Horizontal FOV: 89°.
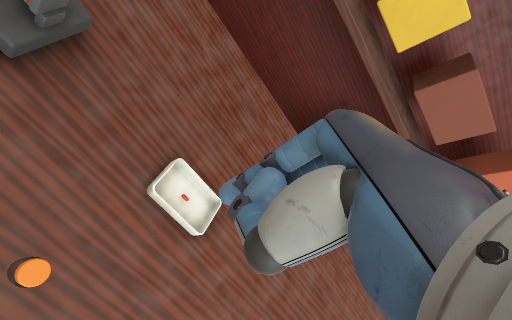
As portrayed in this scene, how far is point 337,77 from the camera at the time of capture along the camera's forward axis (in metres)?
1.424

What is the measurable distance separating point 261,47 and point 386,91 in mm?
766

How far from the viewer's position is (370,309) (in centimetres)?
87.8

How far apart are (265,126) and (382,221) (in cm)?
64.4

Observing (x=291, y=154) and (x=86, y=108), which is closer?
(x=291, y=154)

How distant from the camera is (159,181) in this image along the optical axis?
43.6 centimetres

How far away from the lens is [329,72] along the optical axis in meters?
1.423

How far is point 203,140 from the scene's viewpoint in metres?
0.530

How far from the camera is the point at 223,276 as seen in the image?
0.485 meters

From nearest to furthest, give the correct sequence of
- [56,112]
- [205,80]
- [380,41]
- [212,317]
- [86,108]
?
1. [56,112]
2. [86,108]
3. [212,317]
4. [205,80]
5. [380,41]

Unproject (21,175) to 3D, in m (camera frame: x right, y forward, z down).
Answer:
(-0.280, 0.313, 0.019)

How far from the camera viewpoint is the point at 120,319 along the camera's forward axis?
0.350m

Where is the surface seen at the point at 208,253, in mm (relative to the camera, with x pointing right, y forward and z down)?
(-86, 474, 170)

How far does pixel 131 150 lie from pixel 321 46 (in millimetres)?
1220

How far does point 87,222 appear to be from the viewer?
350 mm

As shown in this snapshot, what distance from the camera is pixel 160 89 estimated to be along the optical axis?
0.485 m

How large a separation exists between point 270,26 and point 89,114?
123.0 cm

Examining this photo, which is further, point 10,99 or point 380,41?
point 380,41

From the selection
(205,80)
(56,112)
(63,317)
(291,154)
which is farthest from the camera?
(205,80)

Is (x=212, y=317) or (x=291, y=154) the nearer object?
(x=291, y=154)

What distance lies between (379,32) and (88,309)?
141.6 centimetres

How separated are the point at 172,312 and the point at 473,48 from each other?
1.465 meters

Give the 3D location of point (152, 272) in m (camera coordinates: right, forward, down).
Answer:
(-0.156, 0.395, 0.170)
